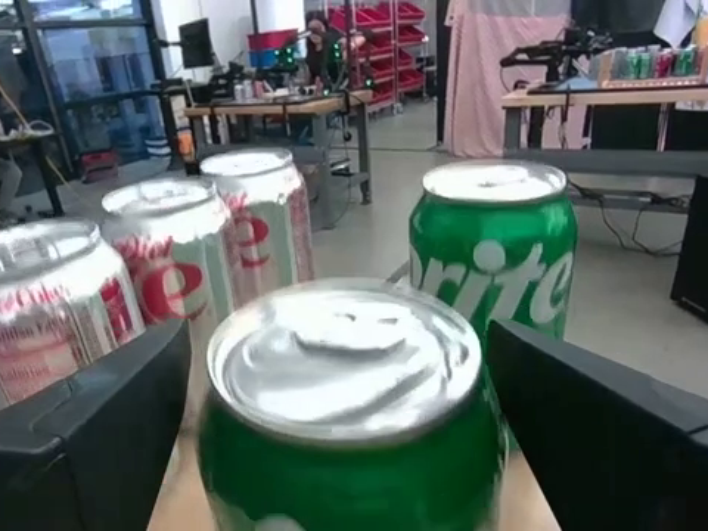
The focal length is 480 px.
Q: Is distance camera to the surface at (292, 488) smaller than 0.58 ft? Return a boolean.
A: True
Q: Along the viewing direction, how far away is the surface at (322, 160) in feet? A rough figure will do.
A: It's roughly 10 ft from the lens.
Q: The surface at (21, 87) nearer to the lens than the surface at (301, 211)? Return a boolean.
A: False
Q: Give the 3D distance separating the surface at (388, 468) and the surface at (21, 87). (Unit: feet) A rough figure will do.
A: Best guess: 15 ft.
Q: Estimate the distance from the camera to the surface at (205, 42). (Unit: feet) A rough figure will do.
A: Maybe 11 ft.
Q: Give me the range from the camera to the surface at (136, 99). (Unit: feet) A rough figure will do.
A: About 15 ft from the camera.
